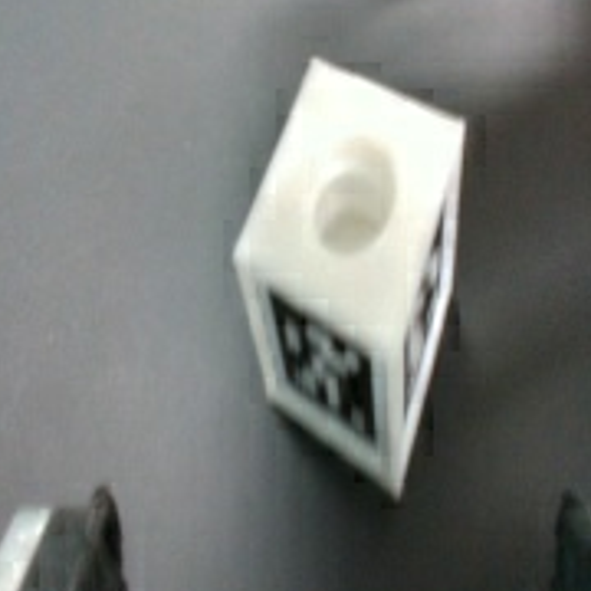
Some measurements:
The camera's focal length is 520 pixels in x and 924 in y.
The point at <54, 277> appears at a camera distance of 134 mm.
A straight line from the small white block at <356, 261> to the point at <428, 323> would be 21 mm long.
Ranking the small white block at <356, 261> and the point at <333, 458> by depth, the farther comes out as the point at <333, 458>.
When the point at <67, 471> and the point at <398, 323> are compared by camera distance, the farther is the point at <67, 471>.
